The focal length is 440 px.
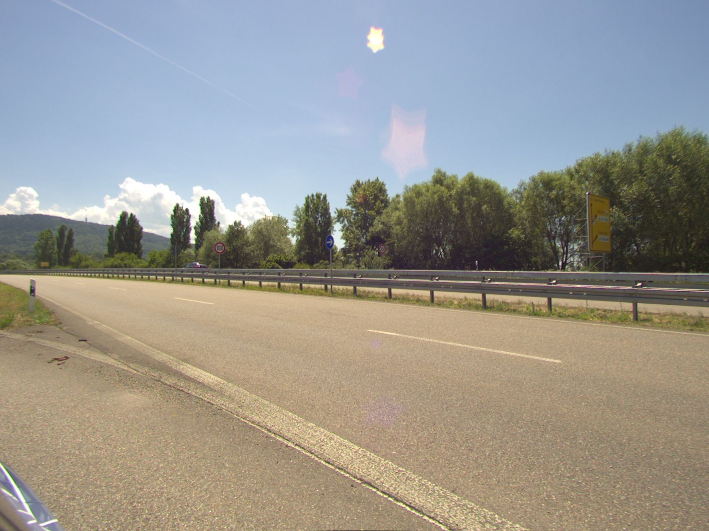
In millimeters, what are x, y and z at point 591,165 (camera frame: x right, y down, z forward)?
(16288, -6715, 30052)

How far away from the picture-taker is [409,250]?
3773cm

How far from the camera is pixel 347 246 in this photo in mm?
59418

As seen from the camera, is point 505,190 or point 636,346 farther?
point 505,190

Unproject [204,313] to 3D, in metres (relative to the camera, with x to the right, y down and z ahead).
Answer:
(-4.24, 1.34, 12.62)

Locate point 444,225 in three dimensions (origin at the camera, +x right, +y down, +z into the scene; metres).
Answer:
(7.59, -3.32, 36.99)

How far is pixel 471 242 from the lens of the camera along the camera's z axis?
129ft

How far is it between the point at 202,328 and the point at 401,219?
3049cm

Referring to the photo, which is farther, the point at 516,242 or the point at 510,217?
the point at 510,217

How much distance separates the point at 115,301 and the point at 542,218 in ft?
102

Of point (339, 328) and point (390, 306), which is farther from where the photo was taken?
point (390, 306)

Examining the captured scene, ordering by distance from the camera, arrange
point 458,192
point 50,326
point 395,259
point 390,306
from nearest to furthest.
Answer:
point 50,326
point 390,306
point 458,192
point 395,259

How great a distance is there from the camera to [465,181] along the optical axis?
3870 cm

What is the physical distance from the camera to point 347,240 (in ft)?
164

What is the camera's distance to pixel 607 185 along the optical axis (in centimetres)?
2871

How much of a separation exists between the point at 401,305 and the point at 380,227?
3198cm

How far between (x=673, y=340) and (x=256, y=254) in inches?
2701

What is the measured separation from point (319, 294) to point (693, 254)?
22800mm

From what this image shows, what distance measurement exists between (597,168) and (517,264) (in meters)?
9.07

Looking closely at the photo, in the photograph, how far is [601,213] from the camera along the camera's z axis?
25.9 metres

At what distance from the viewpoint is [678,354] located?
6103 mm

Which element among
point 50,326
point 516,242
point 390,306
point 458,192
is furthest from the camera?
point 458,192

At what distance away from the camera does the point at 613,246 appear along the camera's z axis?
86.7ft
